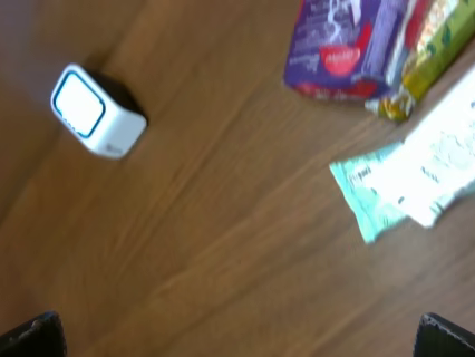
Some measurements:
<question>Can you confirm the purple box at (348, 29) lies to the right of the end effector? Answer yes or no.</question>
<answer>Yes</answer>
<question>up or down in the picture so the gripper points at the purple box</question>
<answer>up</answer>
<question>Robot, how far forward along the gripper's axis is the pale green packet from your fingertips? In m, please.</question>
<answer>0.257</answer>
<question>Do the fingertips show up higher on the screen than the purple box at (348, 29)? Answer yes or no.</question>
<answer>No</answer>
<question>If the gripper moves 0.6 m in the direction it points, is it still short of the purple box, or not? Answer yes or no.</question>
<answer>No</answer>
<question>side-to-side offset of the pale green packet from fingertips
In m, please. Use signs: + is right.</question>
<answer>+0.142</answer>
